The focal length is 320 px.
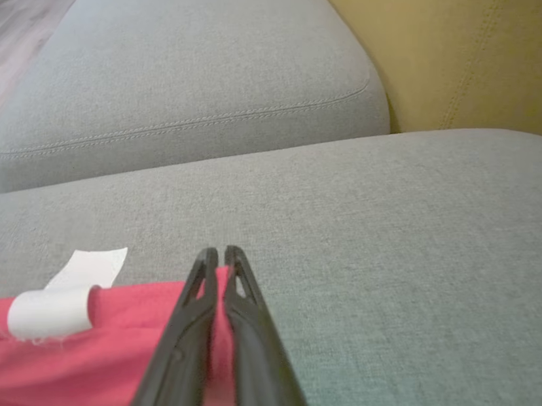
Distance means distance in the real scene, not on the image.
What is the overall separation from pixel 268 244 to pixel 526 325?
5.55 inches

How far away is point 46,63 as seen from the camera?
468 mm

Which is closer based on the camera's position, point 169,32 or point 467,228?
point 467,228

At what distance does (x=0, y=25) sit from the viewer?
70.09 inches

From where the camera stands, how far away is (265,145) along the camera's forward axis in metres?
0.40

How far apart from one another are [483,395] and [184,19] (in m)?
0.56

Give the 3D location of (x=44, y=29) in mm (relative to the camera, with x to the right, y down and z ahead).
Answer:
(-1225, -955, 1627)

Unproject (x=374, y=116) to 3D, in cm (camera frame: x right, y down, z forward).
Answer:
(12.4, -10.6, 43.4)

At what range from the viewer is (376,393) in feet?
0.49

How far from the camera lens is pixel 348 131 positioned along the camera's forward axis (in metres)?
0.42

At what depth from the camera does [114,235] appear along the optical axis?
21.7cm

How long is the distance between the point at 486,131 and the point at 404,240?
0.19 meters

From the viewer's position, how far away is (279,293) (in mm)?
185

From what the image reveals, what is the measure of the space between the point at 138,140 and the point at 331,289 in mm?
303

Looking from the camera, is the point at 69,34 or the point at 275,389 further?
the point at 69,34

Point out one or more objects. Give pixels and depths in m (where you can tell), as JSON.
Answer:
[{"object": "yellow backrest", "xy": [503, 54], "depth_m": 0.349}, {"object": "white label", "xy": [58, 303]}]

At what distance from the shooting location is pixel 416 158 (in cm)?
28.4

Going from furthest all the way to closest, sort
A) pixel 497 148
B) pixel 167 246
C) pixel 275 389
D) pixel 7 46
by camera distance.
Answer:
1. pixel 7 46
2. pixel 497 148
3. pixel 167 246
4. pixel 275 389
